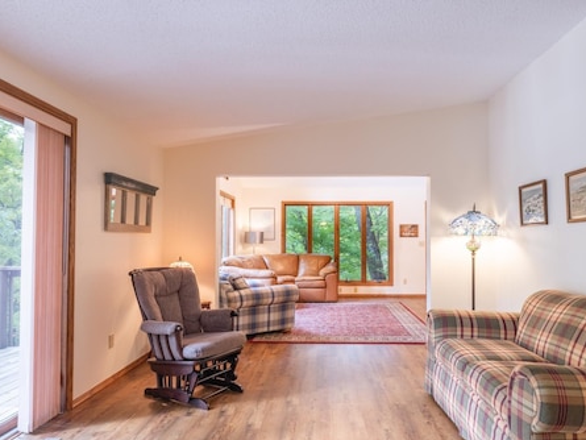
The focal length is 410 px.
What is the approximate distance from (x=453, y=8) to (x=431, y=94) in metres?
1.62

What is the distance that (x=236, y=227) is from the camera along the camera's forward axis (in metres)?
8.57

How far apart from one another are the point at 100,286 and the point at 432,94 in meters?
3.41

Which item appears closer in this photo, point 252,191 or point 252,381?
point 252,381

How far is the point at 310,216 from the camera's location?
8702 millimetres

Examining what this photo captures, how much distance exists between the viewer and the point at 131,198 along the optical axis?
12.7 ft

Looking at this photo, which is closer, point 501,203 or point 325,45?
point 325,45

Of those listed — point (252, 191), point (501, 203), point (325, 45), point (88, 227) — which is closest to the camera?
point (325, 45)

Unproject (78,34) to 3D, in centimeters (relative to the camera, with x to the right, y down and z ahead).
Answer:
(-116, -100, 232)

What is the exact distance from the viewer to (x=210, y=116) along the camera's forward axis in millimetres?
3874

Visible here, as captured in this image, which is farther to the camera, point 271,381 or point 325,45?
point 271,381

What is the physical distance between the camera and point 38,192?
2.71m

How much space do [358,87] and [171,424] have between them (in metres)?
2.93

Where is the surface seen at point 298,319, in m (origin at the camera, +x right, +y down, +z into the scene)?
(0.09, 1.50, 6.08)

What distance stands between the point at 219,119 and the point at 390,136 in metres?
1.87

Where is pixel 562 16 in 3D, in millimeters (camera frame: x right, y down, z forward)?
(1722, -1295, 2542)

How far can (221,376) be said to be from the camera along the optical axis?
130 inches

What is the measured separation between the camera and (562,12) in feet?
8.17

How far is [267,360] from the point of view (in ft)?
13.3

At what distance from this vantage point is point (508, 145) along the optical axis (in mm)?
3831

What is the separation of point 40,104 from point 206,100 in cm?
119

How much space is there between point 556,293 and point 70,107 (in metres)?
3.66

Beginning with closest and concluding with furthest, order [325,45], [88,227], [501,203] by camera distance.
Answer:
[325,45] < [88,227] < [501,203]
